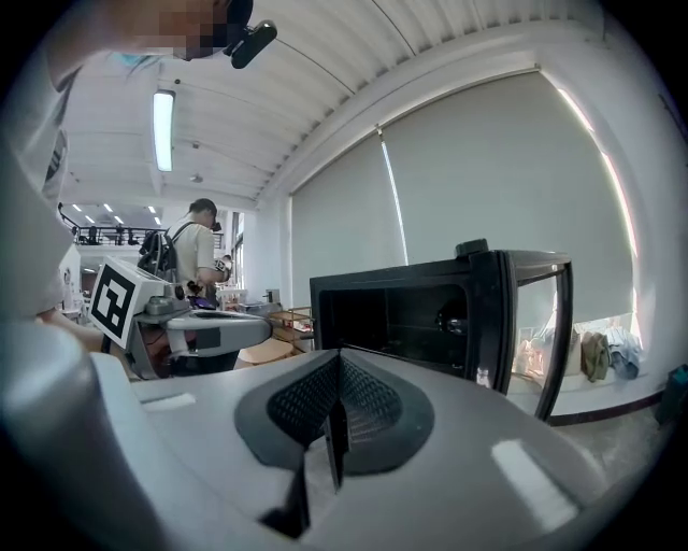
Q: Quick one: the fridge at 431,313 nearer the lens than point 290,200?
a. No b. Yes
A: b.
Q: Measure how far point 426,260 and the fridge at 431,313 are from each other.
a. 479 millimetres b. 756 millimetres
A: b.
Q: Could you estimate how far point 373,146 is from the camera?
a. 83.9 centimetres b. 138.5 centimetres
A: b.
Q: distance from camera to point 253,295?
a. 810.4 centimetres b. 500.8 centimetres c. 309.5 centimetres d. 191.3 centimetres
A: c.
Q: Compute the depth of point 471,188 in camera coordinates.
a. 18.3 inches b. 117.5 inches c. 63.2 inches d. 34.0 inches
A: d.
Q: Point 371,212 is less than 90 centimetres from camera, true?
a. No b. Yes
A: a.
